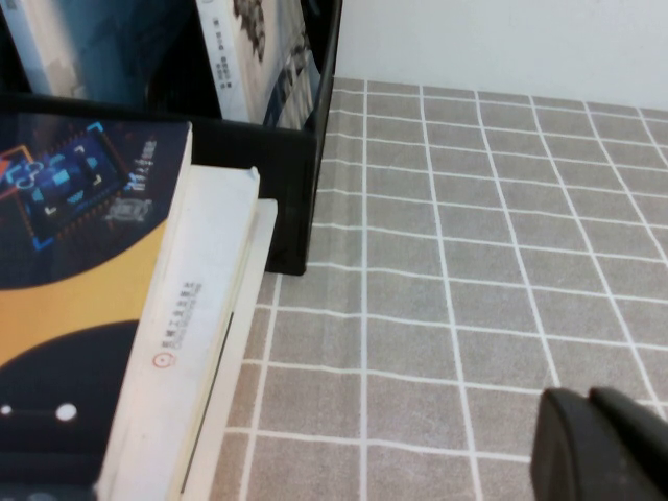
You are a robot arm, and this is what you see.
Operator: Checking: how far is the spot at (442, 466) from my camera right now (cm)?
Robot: About 27.7 centimeters.
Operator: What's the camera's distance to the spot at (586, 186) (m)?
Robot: Looks like 0.469 meters.
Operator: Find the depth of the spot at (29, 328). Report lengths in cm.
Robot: Maybe 18.4 centimeters.
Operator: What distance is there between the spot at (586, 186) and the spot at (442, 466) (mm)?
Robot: About 279 millimeters apart.
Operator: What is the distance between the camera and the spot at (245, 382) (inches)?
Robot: Depth: 11.8 inches.
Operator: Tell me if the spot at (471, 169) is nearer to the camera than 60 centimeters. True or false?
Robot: true
